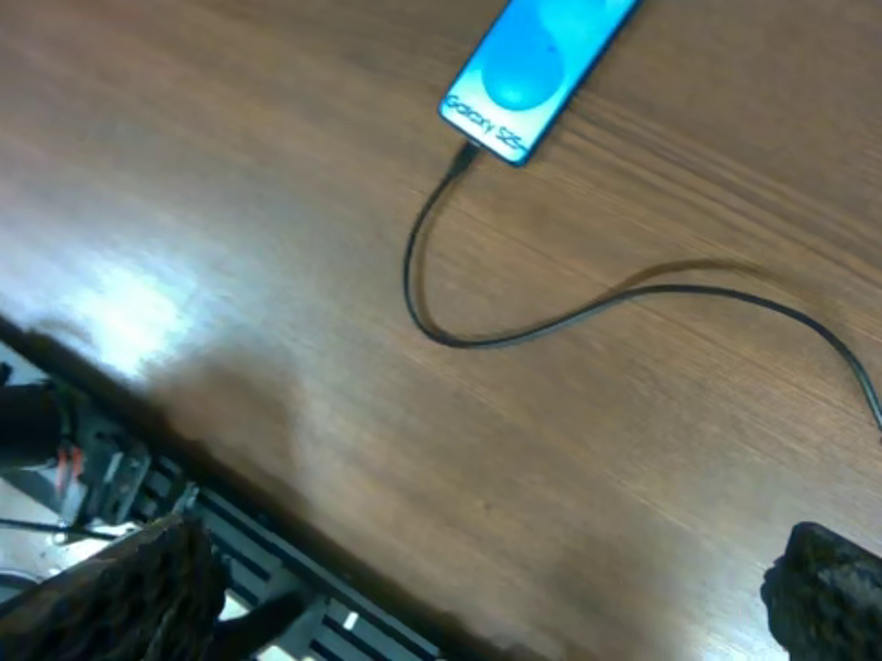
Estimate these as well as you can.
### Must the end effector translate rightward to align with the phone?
yes

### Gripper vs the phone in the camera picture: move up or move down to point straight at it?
up

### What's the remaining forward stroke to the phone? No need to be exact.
37 centimetres

